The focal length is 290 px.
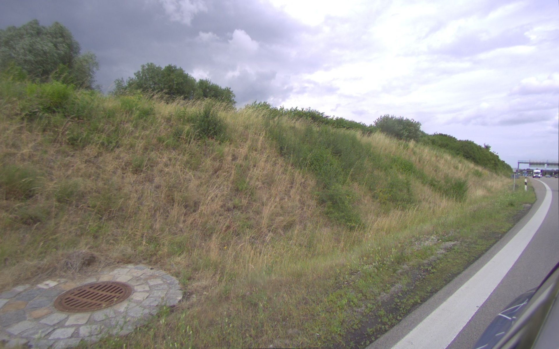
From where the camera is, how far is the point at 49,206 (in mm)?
5068

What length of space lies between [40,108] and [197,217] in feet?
15.5

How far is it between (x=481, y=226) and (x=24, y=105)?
11910 mm

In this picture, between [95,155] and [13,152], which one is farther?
[95,155]

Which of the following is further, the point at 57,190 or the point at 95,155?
the point at 95,155

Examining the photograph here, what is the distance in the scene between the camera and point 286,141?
39.1ft

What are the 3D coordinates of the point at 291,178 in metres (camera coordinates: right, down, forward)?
(0.55, 0.25, 9.87)

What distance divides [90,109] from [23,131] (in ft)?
6.79

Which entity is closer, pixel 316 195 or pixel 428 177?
pixel 316 195

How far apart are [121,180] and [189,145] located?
281cm

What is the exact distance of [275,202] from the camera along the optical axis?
27.4 feet

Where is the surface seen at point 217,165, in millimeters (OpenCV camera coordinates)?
(-1732, -167, 8555)

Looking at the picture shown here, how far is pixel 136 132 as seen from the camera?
26.2ft

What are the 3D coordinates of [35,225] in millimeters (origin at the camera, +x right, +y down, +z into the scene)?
(-3865, 840, 4640)

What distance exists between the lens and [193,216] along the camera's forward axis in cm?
640

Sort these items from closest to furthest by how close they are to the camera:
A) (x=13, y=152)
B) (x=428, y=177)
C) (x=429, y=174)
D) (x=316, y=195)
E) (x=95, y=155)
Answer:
(x=13, y=152) → (x=95, y=155) → (x=316, y=195) → (x=428, y=177) → (x=429, y=174)

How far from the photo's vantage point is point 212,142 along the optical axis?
9489 millimetres

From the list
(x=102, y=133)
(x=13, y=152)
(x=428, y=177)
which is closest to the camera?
(x=13, y=152)

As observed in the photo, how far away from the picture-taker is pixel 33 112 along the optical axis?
7085 mm

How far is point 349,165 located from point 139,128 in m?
8.32

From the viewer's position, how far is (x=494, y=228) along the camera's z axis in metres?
7.91

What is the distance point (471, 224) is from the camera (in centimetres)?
812

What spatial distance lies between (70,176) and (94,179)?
42 centimetres
